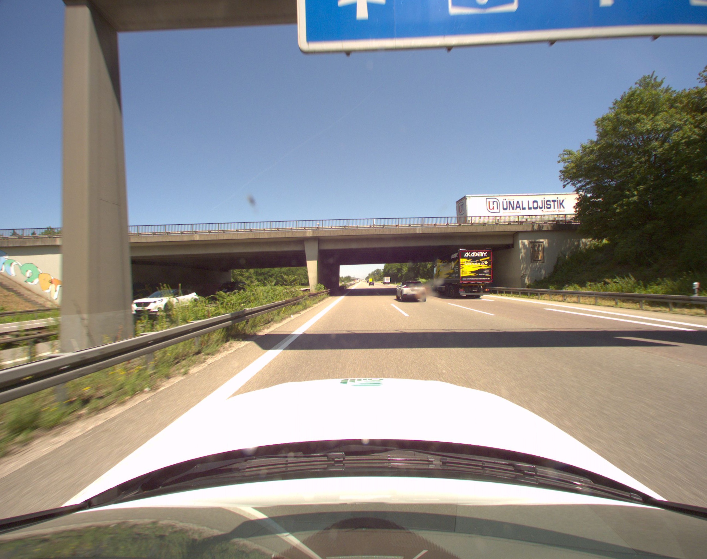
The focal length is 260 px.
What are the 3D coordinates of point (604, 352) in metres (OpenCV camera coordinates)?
(5.05, 1.50, 5.43)

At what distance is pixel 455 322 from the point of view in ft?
31.4

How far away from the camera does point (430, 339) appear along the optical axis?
672cm

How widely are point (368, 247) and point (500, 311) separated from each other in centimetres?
1617

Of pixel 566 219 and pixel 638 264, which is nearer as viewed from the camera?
pixel 638 264

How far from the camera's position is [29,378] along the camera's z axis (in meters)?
2.72

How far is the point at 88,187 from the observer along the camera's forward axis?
4.59 metres

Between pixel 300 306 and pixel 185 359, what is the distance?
9.16 meters

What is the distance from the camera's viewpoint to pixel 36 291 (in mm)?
24255

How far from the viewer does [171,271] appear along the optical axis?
118 ft

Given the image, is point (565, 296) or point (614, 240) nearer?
point (565, 296)

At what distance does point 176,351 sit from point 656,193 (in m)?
27.5

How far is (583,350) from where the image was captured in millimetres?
5645

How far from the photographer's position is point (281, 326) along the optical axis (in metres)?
9.16

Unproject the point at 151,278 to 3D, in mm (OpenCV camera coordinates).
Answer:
(-25368, 90, 32365)

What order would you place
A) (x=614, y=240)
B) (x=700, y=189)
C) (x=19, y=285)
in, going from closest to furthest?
(x=700, y=189)
(x=614, y=240)
(x=19, y=285)

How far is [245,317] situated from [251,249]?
67.6ft

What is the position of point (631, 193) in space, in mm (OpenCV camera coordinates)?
(19109, -5852, 18553)

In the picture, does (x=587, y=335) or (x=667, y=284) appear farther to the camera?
(x=667, y=284)

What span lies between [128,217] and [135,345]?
2859mm

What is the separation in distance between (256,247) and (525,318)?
77.4 ft

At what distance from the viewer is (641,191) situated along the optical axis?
18001 millimetres

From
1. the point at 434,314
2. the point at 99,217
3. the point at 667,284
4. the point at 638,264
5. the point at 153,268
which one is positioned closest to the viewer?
the point at 99,217
